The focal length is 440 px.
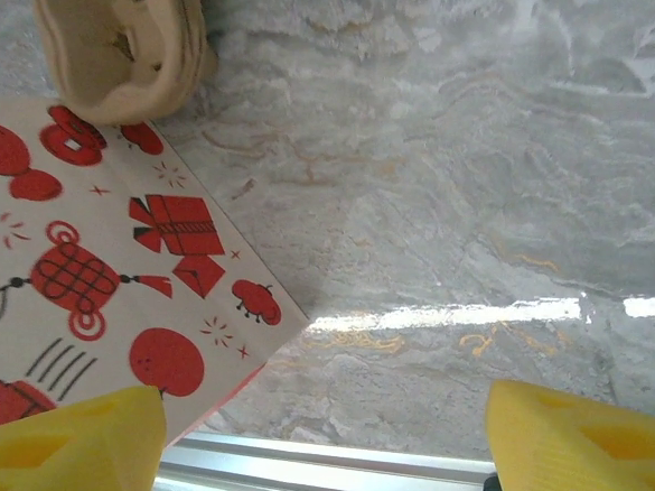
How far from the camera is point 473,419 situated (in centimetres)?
27.1

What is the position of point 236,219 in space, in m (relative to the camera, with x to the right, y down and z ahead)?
(-0.064, -0.019, 0.308)

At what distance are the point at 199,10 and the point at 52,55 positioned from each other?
0.329ft

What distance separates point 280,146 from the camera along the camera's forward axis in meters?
0.278

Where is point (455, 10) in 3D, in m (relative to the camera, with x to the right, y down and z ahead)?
(0.064, -0.118, 0.217)

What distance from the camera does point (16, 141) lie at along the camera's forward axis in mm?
216

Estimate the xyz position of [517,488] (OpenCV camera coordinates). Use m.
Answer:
(0.035, 0.045, 0.082)

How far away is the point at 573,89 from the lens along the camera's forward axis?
0.672 ft

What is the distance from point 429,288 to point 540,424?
190mm

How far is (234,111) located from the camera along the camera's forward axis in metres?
0.286

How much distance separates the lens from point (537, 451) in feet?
0.242

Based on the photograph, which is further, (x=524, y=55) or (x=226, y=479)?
(x=226, y=479)

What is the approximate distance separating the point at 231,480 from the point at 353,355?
0.190 metres

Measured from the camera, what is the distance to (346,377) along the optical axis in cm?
30.4

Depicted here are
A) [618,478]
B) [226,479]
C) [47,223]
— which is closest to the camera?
[618,478]

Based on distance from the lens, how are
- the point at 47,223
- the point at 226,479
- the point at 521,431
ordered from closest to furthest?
1. the point at 521,431
2. the point at 47,223
3. the point at 226,479

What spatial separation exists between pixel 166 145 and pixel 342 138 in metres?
0.135

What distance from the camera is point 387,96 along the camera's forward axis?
9.54 inches

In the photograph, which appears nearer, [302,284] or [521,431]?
[521,431]

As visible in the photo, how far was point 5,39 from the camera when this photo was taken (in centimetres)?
36.3

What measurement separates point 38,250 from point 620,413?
22.1 centimetres

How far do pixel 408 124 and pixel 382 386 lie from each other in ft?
0.553

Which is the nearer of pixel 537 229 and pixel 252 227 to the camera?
pixel 537 229
